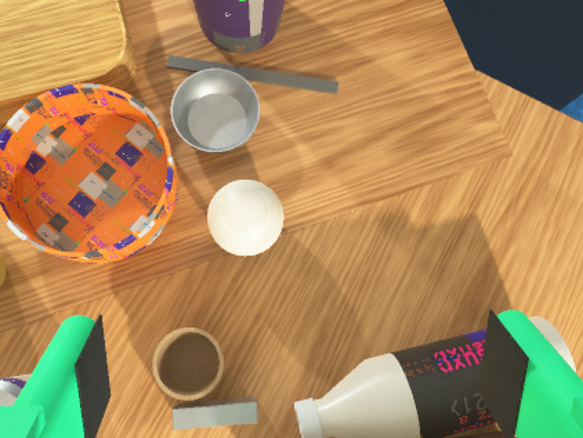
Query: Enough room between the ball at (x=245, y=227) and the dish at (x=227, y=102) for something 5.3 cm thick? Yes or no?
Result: no
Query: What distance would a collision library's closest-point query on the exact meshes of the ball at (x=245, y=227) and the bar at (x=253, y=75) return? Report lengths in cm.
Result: 9.6 cm
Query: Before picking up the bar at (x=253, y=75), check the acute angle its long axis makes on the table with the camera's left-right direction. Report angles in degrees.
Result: 8 degrees
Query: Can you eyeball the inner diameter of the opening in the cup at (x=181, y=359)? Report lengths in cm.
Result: 4.3 cm
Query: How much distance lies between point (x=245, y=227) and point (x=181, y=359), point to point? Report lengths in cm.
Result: 11.5 cm
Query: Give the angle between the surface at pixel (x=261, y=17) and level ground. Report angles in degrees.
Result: 87 degrees
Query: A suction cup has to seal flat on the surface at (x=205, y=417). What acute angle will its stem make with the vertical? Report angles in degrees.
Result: 0 degrees
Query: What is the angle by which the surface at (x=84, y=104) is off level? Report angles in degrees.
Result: 87 degrees
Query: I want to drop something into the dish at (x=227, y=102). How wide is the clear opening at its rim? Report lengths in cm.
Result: 6.6 cm
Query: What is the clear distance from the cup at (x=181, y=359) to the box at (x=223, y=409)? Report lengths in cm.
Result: 0.5 cm
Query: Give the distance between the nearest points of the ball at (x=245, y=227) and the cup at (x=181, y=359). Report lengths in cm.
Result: 5.9 cm
